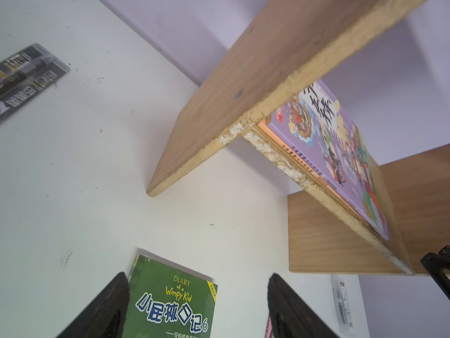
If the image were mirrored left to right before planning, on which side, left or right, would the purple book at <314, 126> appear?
left

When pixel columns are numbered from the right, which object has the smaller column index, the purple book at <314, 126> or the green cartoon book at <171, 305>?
the purple book

